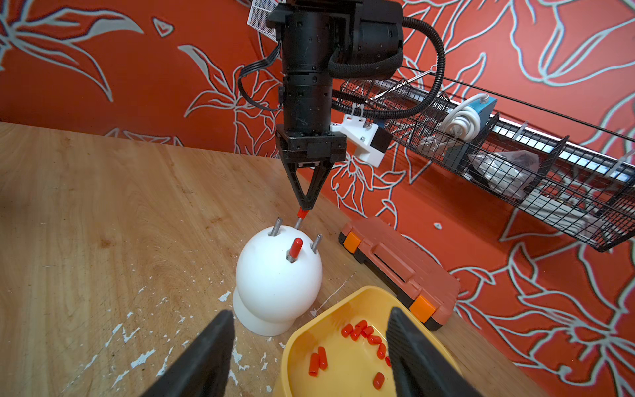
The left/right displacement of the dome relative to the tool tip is 4.3 centimeters left.
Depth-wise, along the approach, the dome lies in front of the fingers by 12.3 centimeters.
